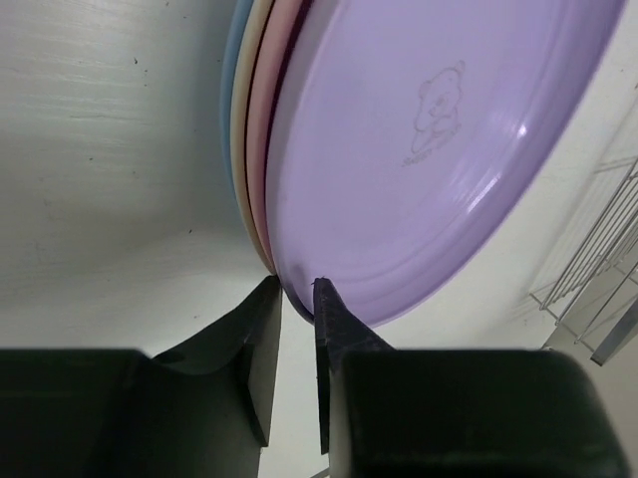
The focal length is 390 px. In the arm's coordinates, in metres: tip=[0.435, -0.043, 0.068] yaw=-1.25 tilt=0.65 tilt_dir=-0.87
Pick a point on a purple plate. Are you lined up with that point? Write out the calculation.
Purple plate: pixel (422, 114)
Going straight down, the gripper lands at: (297, 286)
Gap right in the image ≈ 0.081 m
Gap up in the image ≈ 0.045 m
Image right, in the arm's axes = (cos(yaw), sin(yaw)) = (cos(-1.25), sin(-1.25)) = (0.315, -0.949)
Image up, in the arm's axes = (-sin(yaw), cos(yaw)) = (0.949, 0.315)
Move = gap right × image right + gap up × image up = 0.081 × (0.315, -0.949) + 0.045 × (0.949, 0.315) = (0.068, -0.063) m
Goal = tip + move = (0.435, -0.043) + (0.068, -0.063) = (0.503, -0.106) m
Length of the move = √(0.068² + (-0.063)²) = 0.093 m
Lined up (within 0.02 m)? 0.093 ≥ 0.02, so no
